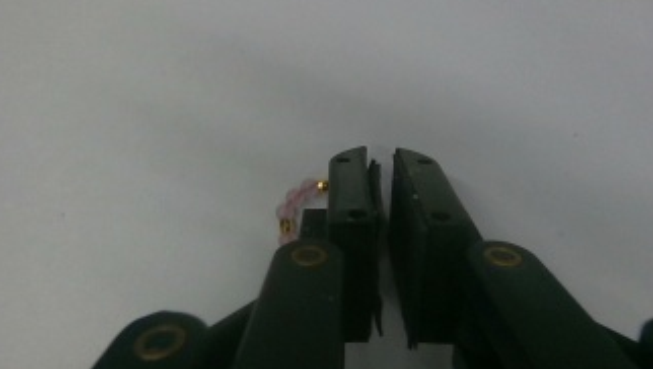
Along the viewing direction, how far away is the surface at x=297, y=27? (Unit: m) No need to be exact.
0.13
Determine whether the surface at x=343, y=217 is positioned at a distance of less than 0.16 meters from the camera. Return a boolean.
True
In this picture, how far from the camera is the surface at x=601, y=299? (Unit: m) No need to be exact.
0.11
